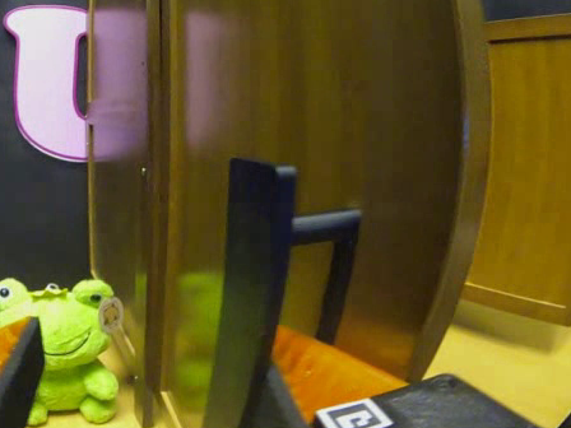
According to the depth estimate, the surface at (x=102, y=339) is 40.2 cm from the camera.
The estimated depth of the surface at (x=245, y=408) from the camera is 12.6 cm.
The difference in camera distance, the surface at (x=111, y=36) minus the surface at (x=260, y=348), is 25.4 cm.
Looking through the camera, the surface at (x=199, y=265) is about 29.4 cm away.
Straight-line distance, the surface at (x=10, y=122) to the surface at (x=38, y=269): 28.5 cm.
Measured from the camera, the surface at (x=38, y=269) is 58.4 cm away.
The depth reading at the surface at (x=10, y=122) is 48.7 cm.
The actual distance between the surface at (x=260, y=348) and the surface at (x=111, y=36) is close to 40.8 cm.
